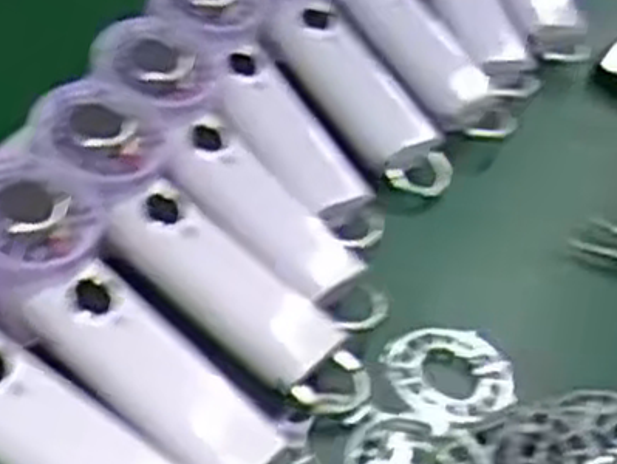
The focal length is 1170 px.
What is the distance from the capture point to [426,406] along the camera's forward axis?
540 mm

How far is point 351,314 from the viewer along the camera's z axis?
0.569 m

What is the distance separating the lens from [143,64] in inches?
23.24

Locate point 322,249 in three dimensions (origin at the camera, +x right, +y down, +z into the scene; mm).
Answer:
(6, 9, 574)

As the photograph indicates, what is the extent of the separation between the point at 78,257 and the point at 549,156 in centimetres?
33.5

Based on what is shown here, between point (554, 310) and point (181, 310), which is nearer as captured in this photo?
point (181, 310)

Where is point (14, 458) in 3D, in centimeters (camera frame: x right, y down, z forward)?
(-11.4, 8.9, 44.6)

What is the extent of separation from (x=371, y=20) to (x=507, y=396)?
0.891 feet

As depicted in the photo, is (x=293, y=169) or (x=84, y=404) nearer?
(x=84, y=404)

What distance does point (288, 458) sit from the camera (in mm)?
499

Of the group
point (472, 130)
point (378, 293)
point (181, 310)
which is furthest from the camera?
point (472, 130)

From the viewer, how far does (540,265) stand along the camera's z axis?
2.137 ft

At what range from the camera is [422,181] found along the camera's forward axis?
2.182ft

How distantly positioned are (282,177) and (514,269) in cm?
13.9

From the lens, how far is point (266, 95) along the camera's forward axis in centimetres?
63.7

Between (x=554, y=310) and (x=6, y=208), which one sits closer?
(x=6, y=208)

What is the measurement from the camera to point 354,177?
0.619m

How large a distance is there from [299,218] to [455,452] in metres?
0.141

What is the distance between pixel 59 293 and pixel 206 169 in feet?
0.410

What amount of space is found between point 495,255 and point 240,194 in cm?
15.5

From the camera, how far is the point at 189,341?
1.639 ft

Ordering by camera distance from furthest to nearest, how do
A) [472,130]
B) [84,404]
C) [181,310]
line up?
[472,130]
[181,310]
[84,404]

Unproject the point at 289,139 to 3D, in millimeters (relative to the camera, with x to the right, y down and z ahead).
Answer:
(-10, -49, 625)
